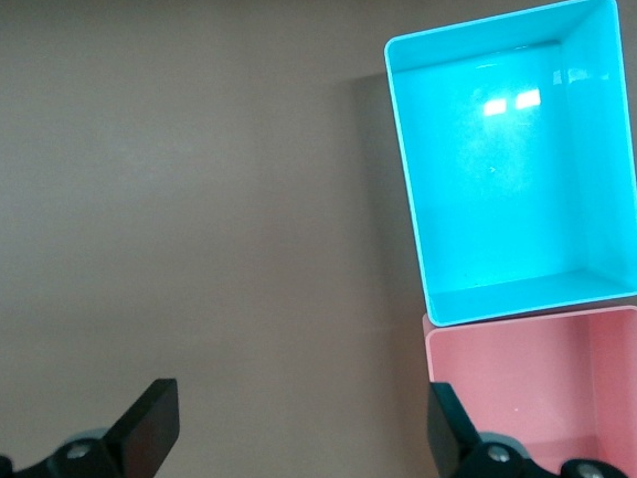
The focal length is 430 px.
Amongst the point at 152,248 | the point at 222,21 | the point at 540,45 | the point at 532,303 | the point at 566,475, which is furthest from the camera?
the point at 152,248

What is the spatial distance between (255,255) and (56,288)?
300 millimetres

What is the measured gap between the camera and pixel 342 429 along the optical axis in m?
0.610

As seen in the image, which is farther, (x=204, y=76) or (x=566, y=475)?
(x=204, y=76)

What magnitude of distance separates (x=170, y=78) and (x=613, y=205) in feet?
1.898

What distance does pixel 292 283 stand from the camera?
59.5 cm

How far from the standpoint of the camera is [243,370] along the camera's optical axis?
24.23 inches

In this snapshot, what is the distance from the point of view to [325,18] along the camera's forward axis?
552 millimetres

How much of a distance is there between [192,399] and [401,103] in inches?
20.06

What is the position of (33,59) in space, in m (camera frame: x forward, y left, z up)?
(0.598, 0.392, 0.248)

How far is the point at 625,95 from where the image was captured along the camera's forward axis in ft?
1.410

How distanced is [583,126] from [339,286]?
36.9cm

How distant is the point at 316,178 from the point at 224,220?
13.9 centimetres

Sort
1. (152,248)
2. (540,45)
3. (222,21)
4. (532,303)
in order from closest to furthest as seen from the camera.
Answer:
(532,303)
(540,45)
(222,21)
(152,248)

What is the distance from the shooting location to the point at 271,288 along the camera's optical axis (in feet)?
1.964

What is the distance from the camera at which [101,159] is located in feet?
1.981

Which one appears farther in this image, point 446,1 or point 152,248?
point 152,248

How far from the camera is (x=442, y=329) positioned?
1.567ft

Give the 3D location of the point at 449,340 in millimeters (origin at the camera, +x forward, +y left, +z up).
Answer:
(576, -179, -139)

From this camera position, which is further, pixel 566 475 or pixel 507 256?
pixel 507 256

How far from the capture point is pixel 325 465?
61.8 centimetres

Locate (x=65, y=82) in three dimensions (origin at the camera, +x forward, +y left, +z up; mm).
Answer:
(597, 348, 216)

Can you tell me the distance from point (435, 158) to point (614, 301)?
0.302m
